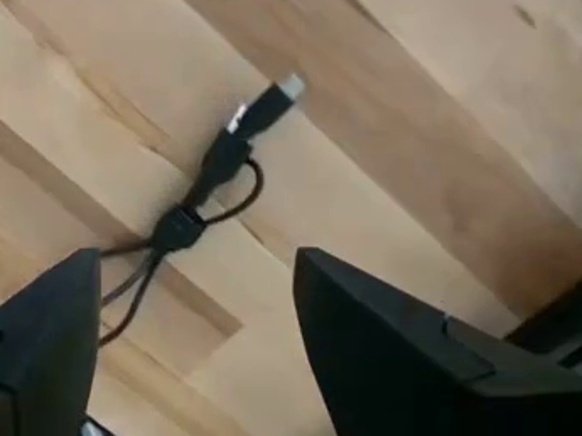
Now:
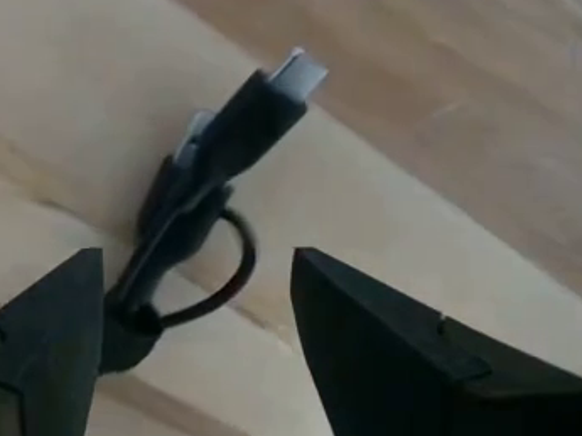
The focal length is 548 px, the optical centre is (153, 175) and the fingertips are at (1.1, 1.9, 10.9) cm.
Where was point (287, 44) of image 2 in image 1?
[286, 74]
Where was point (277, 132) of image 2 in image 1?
[279, 115]
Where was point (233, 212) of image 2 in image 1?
[252, 160]
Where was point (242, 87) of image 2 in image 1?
[263, 89]
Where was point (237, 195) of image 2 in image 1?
[255, 150]
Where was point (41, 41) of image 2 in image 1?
[168, 59]
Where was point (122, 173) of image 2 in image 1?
[196, 134]
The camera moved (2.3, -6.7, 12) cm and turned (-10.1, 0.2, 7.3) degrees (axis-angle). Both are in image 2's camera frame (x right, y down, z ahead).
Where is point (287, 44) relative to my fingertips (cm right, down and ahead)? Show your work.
Same point in image 1: (286, 74)
Lens distortion: small
Corrected for the turn = (286, 74) rotated by (10.1, -0.2, -7.3) degrees = (270, -47)
Parallax in y = -47 - 44 = -91 px
Pixels from centre = -47 - 175 = -222 px
Depth = (focal length * move down - pixels from centre * move ahead) / parallax = (548 * (-6.7) - (-222) * 12) / (-91) = (-3671.6 - (-2664)) / (-91) = -1007.6 / (-91) = 11.1 cm
Right of the camera = (x - centre x) * depth / focal length = (287 - 153) * 11.1 / 548 = 2.7 cm
Down from the camera = (y - centre y) * depth / focal length = (44 - 175) * 11.1 / 548 = -2.7 cm
Offset = (right, down, depth) - fingertips = (2.7, -2.7, 11.1) - (1.1, 1.9, 10.9) = (1.6, -4.6, 0.2) cm
Between the fingers? no
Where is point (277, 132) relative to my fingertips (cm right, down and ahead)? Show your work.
Same point in image 1: (279, 115)
Lens distortion: small
Corrected for the turn = (279, 115) rotated by (10.1, -0.2, -7.3) degrees = (267, -2)
Parallax in y = -2 - 132 = -134 px
Pixels from centre = -2 - 175 = -177 px
Depth = (focal length * move down - pixels from centre * move ahead) / parallax = (548 * (-6.7) - (-177) * 12) / (-134) = (-3671.6 - (-2124)) / (-134) = -1547.6 / (-134) = 11.5 cm
Right of the camera = (x - centre x) * depth / focal length = (277 - 153) * 11.5 / 548 = 2.6 cm
Down from the camera = (y - centre y) * depth / focal length = (132 - 175) * 11.5 / 548 = -0.9 cm
Offset = (right, down, depth) - fingertips = (2.6, -0.9, 11.5) - (1.1, 1.9, 10.9) = (1.5, -2.8, 0.6) cm
Between the fingers? no
